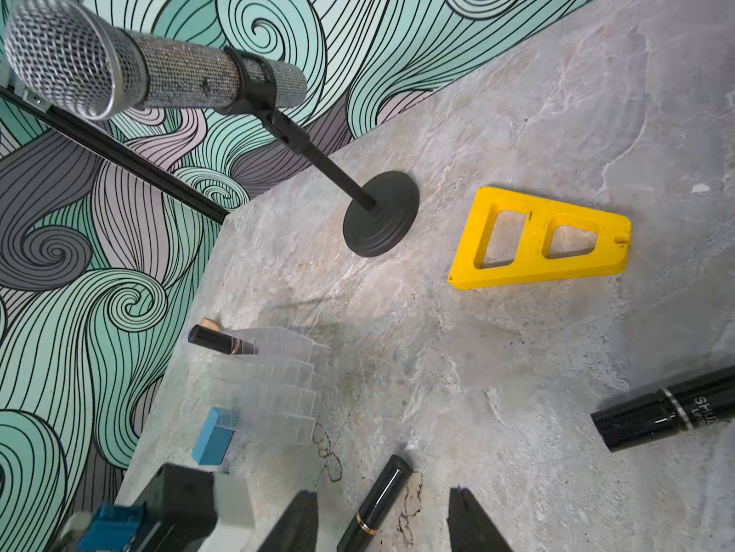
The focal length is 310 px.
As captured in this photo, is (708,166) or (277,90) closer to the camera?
(708,166)

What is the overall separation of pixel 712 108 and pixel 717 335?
0.135 meters

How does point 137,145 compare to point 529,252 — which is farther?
point 137,145

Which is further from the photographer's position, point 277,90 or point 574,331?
point 277,90

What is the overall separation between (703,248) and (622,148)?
0.269 ft

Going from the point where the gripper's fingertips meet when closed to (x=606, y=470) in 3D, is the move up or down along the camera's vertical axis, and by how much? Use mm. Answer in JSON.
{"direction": "down", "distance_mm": 55}

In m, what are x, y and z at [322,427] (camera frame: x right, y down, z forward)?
(-0.045, 0.142, 0.314)

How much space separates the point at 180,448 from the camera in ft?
1.629

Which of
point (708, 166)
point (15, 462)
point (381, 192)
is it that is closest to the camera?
point (708, 166)

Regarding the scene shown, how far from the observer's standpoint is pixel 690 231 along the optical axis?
0.179 m

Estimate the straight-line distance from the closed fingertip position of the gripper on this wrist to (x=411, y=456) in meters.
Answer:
0.179

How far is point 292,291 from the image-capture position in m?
0.416

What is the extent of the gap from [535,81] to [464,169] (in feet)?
0.303

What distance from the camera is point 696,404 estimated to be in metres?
0.152

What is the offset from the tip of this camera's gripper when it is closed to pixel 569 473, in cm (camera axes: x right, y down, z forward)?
(11.9, 6.2, 8.9)

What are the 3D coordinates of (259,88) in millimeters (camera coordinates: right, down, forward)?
(-78, -126, 225)

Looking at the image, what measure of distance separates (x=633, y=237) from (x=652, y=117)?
0.273 feet

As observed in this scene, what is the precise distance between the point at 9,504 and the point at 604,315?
79.8 centimetres

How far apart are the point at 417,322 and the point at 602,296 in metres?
0.138

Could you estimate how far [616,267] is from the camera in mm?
193

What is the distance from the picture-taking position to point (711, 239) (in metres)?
0.172

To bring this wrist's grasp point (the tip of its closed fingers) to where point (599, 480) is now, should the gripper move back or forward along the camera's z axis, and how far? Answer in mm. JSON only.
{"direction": "forward", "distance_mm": 80}

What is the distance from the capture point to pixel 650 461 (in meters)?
0.165

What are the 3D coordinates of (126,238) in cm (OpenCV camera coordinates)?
(-48.6, -7.0, 64.0)

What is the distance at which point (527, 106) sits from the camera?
0.272m

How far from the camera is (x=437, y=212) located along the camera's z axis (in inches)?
11.82

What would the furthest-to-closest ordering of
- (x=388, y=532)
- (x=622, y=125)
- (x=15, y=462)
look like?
(x=15, y=462)
(x=388, y=532)
(x=622, y=125)
